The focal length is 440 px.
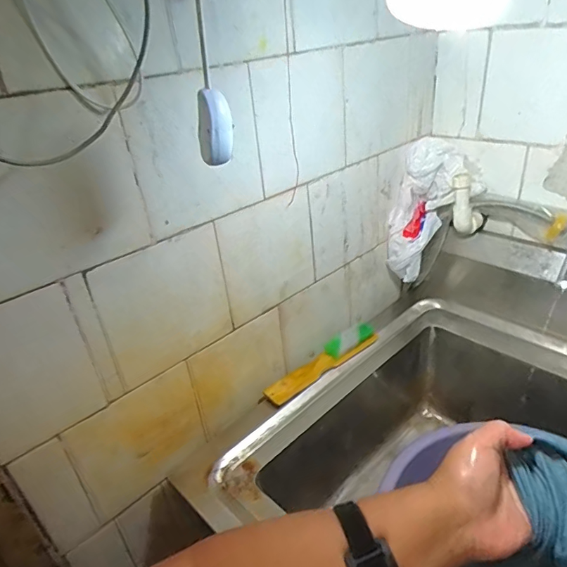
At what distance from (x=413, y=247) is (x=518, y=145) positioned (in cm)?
21.0

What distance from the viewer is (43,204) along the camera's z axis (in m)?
0.345

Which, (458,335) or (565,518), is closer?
(565,518)

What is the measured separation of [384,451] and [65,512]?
1.601 feet

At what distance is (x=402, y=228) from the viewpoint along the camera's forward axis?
0.720 m

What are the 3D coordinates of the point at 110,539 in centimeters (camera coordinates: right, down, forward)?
(-20.6, 30.6, 52.8)

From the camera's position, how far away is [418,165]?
675 millimetres

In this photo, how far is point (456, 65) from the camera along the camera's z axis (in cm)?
67.7

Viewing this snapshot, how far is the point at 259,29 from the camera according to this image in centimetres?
48.7

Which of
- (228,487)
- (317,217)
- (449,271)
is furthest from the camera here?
(449,271)

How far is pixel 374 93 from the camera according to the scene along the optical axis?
61.6cm

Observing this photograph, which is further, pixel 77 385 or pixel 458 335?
pixel 458 335

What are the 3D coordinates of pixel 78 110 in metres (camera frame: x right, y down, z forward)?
(-0.167, -0.140, 0.360)

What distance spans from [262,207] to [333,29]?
232 millimetres

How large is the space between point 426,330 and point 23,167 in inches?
24.30

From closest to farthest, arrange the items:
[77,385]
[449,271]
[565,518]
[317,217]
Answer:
[565,518] → [77,385] → [317,217] → [449,271]

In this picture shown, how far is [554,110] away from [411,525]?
56.9cm

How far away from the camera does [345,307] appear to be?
0.724 metres

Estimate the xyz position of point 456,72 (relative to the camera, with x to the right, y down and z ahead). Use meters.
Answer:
(0.265, -0.325, 0.680)

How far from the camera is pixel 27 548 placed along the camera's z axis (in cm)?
53.1

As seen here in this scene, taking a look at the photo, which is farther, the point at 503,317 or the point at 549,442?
the point at 503,317

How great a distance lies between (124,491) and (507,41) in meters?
0.765

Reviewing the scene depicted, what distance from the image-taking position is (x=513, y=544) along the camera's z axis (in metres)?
0.346
